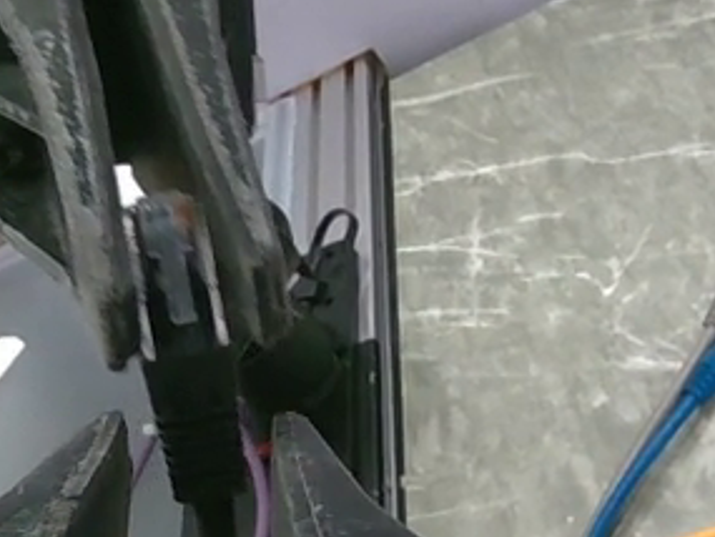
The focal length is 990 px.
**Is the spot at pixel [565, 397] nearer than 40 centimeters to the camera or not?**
No.

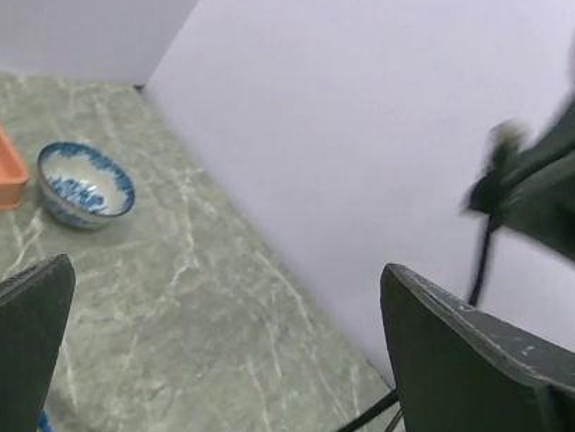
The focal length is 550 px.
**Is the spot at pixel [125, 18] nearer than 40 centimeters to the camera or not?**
No.

